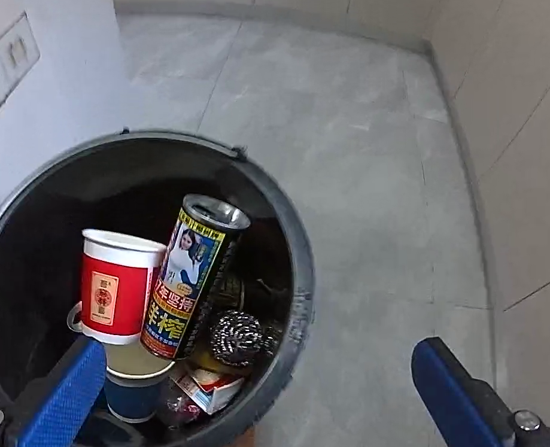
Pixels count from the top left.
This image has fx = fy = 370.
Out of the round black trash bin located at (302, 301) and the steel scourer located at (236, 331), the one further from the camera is the steel scourer.
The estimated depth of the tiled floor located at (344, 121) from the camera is 126.4 cm.
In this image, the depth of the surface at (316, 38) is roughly 155.0 cm.
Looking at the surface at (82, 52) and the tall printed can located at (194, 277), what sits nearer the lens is the tall printed can located at (194, 277).
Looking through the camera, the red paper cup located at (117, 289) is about 25.0 cm away.
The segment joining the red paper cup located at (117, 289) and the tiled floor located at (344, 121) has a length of 115.4 cm.
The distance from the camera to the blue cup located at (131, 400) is 27.2 cm.
